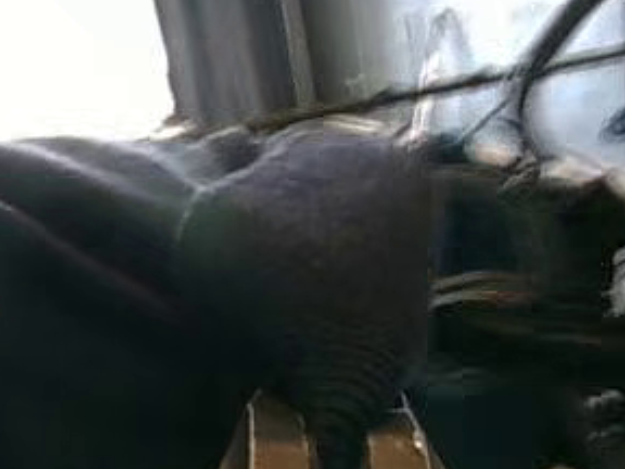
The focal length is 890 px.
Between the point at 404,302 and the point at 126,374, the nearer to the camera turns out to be the point at 404,302.
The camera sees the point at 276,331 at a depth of 9 centimetres.
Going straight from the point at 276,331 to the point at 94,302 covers 3 centimetres.
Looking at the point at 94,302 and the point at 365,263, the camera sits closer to the point at 365,263.
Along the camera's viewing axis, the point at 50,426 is 11 centimetres out.
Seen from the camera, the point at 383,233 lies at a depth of 10 centimetres.
